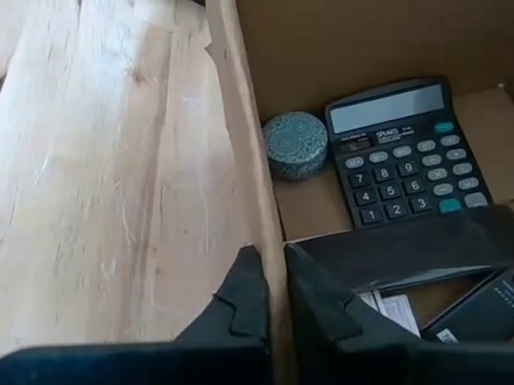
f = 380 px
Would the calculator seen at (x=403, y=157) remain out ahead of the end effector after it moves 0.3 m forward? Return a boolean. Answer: False
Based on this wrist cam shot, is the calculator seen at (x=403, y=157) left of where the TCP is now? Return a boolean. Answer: False
